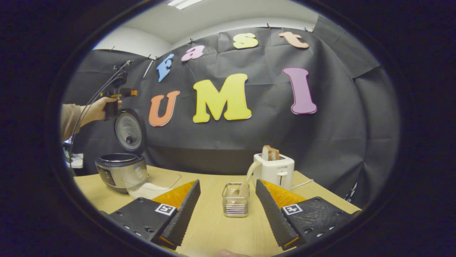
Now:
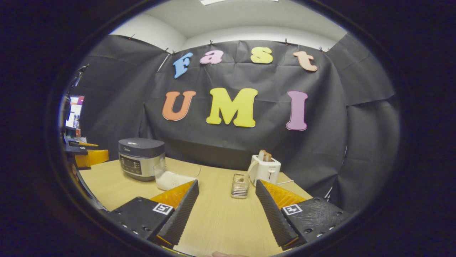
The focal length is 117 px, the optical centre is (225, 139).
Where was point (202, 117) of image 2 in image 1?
[189, 116]
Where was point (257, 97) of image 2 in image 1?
[248, 81]
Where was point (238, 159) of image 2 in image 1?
[237, 162]
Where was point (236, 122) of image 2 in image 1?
[228, 116]
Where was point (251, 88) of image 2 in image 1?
[239, 73]
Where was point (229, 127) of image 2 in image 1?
[221, 123]
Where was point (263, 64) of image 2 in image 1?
[248, 48]
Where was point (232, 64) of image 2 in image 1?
[214, 55]
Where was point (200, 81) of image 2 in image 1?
[183, 79]
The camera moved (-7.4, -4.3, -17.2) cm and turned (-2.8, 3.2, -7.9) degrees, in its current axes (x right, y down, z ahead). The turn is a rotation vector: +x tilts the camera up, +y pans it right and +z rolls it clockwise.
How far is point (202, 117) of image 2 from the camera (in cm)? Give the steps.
Same point in image 1: (189, 116)
Lens distortion: too large to triangulate
Depth ~ 85.6 cm
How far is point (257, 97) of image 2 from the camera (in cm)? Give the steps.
Same point in image 1: (248, 81)
Lens distortion: too large to triangulate
Depth ~ 73.6 cm
